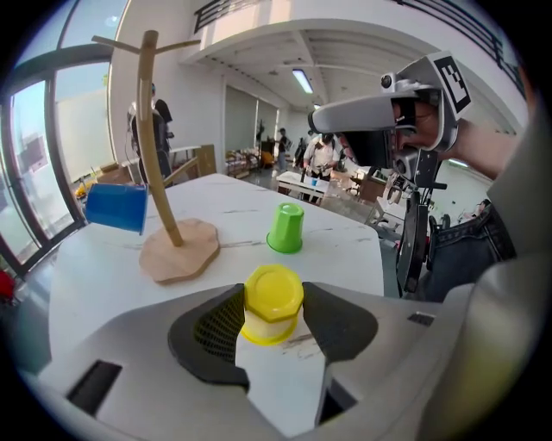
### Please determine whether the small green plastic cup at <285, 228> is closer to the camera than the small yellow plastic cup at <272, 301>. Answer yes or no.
No

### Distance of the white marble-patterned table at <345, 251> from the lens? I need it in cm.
Somewhere near 25.4 cm.

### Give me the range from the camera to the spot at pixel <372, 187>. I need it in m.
Maybe 3.309 m.

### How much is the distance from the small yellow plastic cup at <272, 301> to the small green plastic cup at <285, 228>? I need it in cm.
Best guess: 13.5 cm.

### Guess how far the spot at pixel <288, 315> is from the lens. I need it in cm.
It's 8.5 cm away.

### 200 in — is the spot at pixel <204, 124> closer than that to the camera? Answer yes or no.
Yes

